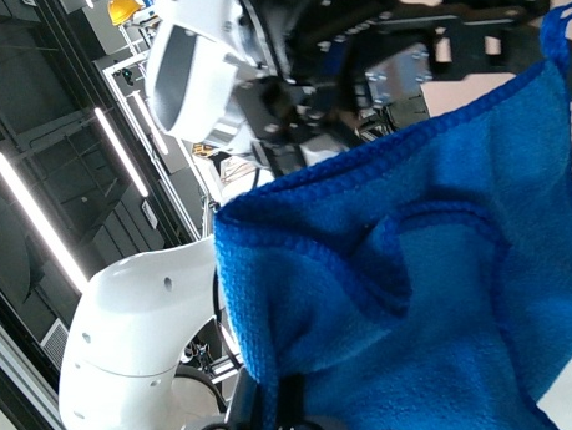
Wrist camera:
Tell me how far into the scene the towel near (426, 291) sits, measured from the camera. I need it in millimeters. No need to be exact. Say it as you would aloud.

one hundred sixty-one millimetres

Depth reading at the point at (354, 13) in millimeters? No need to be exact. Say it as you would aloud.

two hundred thirty millimetres

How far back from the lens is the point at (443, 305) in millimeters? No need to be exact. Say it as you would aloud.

one hundred sixty-four millimetres

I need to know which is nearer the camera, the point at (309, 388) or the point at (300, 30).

the point at (309, 388)

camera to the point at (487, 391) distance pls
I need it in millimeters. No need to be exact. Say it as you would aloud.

one hundred fifty-six millimetres

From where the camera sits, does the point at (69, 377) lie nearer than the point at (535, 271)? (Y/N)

N

